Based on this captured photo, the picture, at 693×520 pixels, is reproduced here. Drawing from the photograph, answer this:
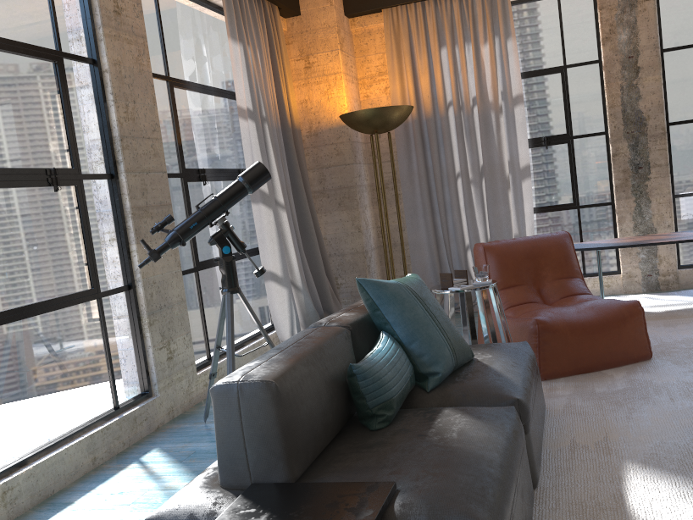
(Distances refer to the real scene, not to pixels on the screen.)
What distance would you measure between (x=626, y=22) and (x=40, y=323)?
5332mm

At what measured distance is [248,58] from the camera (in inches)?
220

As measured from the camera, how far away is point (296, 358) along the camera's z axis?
233 centimetres

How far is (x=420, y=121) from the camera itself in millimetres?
6907

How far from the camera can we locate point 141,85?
4.44 m

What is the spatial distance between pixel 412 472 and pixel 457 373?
1013 millimetres

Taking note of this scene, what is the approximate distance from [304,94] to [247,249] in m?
1.75

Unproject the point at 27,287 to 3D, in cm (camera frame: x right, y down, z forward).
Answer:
(-146, 13, 345)

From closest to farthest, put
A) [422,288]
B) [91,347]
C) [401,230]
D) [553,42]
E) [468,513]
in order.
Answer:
[468,513]
[422,288]
[91,347]
[401,230]
[553,42]

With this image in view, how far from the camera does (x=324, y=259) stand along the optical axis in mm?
6423

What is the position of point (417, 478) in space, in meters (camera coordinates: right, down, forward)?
(0.19, 0.59, 2.01)

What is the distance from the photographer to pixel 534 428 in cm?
291

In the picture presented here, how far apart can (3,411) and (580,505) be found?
2389 millimetres

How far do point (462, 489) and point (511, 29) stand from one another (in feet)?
17.9

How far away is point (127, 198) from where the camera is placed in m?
4.20

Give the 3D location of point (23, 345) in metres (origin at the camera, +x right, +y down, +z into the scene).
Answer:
(-1.46, 0.38, 3.39)

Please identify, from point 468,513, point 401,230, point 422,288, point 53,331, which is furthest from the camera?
point 401,230

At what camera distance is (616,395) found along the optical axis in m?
3.74

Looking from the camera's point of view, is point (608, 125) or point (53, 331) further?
point (608, 125)

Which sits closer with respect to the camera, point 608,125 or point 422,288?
point 422,288

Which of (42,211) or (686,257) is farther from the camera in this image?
(686,257)

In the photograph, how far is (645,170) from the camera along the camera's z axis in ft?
21.4

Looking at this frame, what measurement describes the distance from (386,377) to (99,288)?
2.02 m
